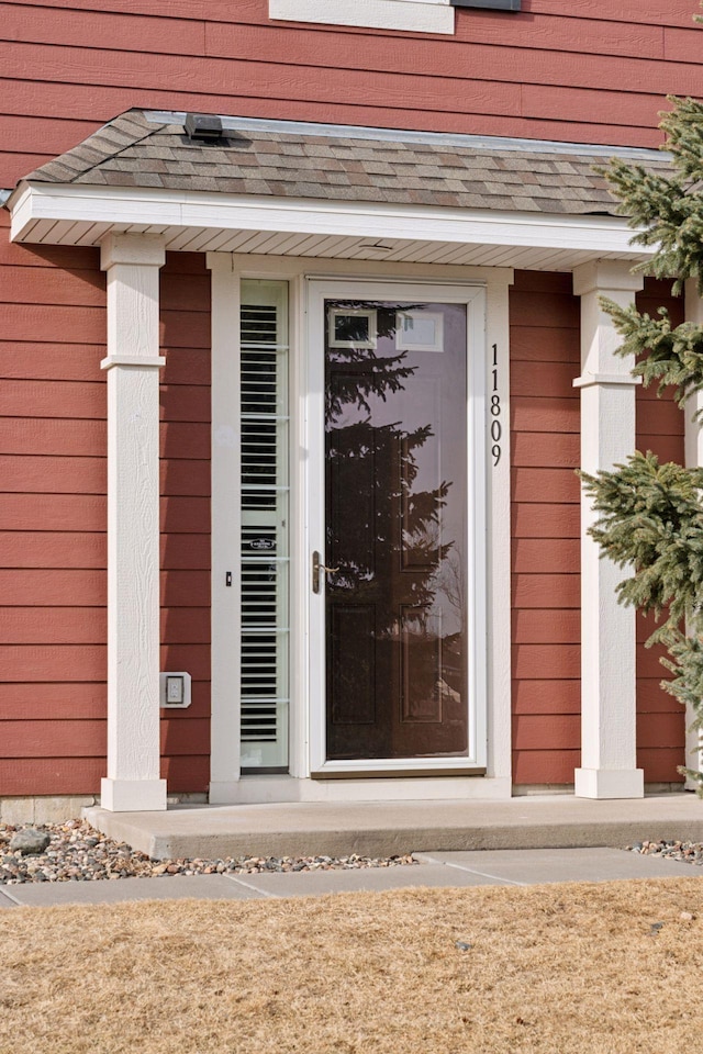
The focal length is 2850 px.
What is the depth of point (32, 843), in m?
12.117
